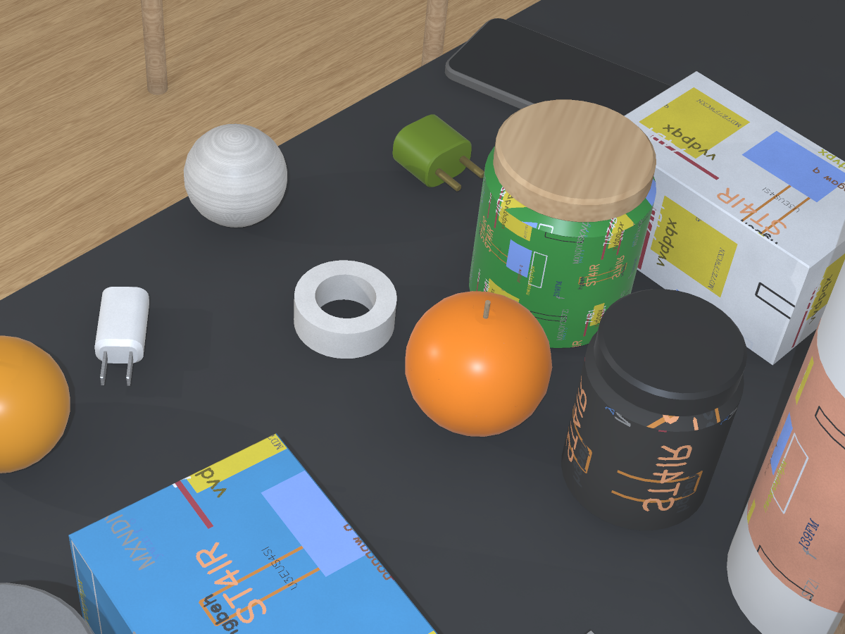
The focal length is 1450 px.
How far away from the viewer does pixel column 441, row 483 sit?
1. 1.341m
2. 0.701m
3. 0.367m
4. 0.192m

2. 0.701m

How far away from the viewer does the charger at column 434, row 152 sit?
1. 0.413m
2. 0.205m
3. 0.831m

3. 0.831m

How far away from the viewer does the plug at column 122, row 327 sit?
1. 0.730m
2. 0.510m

1. 0.730m

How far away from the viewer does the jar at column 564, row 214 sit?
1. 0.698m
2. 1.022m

1. 0.698m

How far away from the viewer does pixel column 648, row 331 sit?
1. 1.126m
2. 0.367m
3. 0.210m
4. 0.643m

4. 0.643m

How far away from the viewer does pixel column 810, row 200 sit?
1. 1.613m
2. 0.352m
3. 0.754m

3. 0.754m

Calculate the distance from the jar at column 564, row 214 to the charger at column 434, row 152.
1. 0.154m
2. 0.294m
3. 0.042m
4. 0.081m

1. 0.154m

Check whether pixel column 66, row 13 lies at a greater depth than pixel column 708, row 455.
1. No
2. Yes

2. Yes

